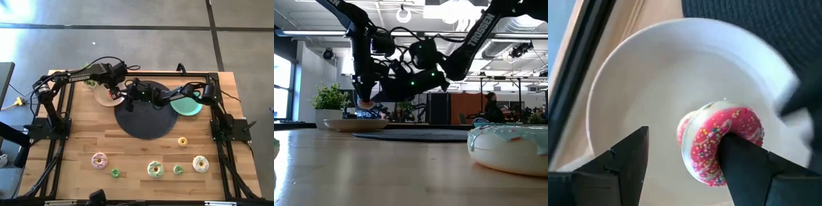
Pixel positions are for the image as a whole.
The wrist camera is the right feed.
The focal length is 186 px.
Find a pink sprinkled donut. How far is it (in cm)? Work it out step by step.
Position in the image: (705, 145)
Endpoints: (687, 169), (746, 106)
Size in pixels = sqrt((746 - 687)**2 + (169 - 106)**2) = 86 px
Physical size ~ 4.3 cm
Distance = focal length * physical size / size in pixels = 186 * 4.3 / 86 = 9.3 cm
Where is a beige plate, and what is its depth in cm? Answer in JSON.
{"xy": [657, 81], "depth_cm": 17.9}
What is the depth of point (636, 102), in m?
0.186
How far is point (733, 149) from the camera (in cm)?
8.2
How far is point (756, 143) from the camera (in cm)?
9.5
